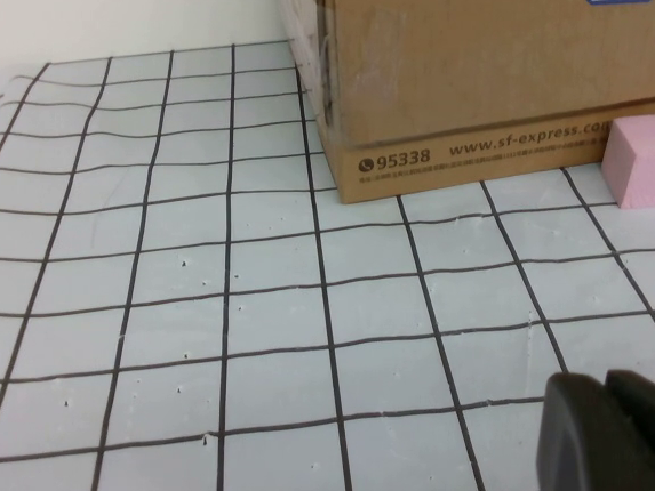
In camera coordinates, the point at x=614, y=465 has a depth of 82 millimeters.
The distance of the point at x=529, y=41 from the point at x=566, y=441 is about 283 millimeters.
The distance separating the point at x=492, y=338 and the point at x=511, y=122 is roughly 124 millimeters.
The distance between the lens and the point at x=492, y=338 is 321 millimeters.
The distance from the camera to the point at x=232, y=360 is 323 millimeters.
From the point at x=370, y=70 to the point at x=232, y=360 it is 154 millimeters.
